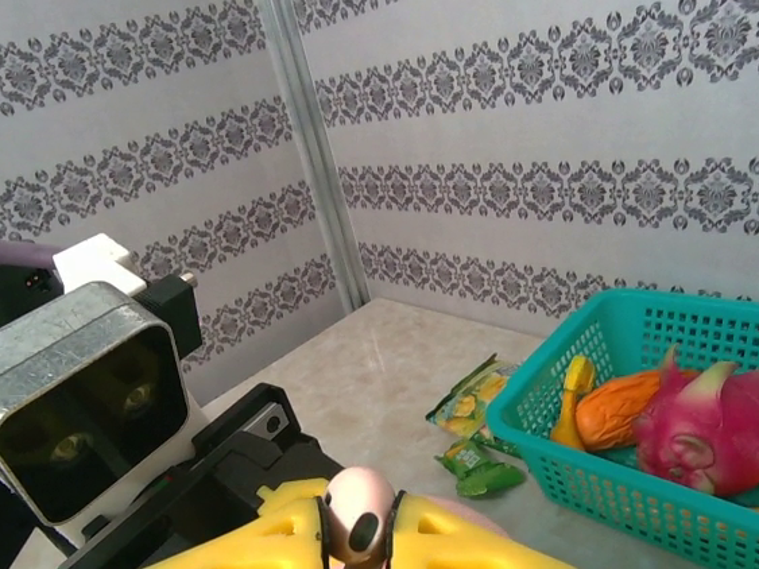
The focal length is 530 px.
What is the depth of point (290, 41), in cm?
79.3
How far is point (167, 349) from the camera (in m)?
0.123
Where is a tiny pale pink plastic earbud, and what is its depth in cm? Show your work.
Position in the image: (360, 498)
Edges: (345, 563), (365, 468)
Apparent size = sqrt((365 - 345)^2 + (563 - 468)^2) = 97 px
True size ≈ 1.5 cm
Depth = focal length * true size / apparent size = 530 * 1.5 / 97 = 8.2 cm
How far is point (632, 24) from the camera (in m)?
0.469
